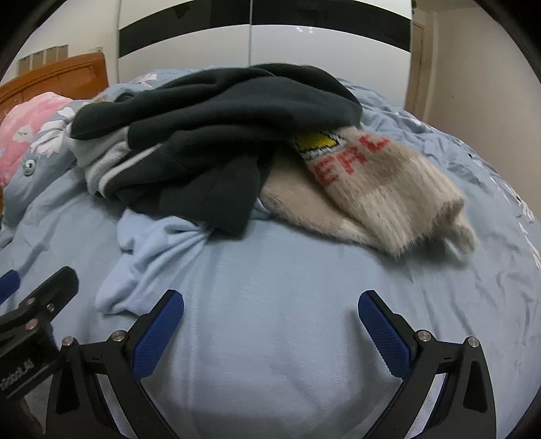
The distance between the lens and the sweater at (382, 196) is 14.3 centimetres.
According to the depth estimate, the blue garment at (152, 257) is 12.5 centimetres from the camera.
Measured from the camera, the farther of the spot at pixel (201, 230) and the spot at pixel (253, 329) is the spot at pixel (201, 230).
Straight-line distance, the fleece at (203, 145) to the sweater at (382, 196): 14.2 centimetres.
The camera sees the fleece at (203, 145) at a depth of 14.0 centimetres.
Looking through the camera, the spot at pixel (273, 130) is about 15.0 centimetres away.
